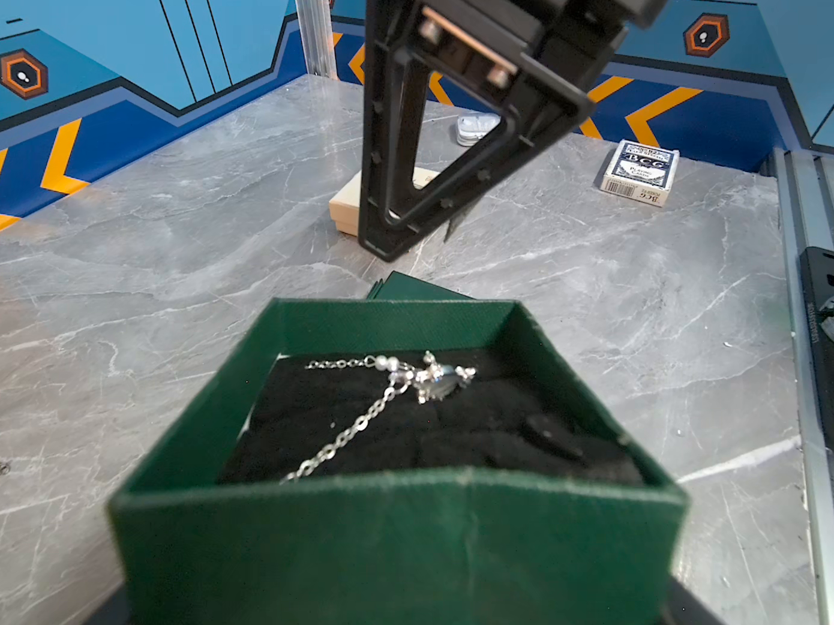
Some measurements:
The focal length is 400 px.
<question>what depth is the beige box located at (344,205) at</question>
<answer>387 mm.</answer>
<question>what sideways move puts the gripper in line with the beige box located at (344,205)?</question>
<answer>55 mm left.</answer>
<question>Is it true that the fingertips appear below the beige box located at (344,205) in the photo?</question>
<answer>Yes.</answer>
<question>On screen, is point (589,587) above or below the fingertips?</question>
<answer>Below.</answer>
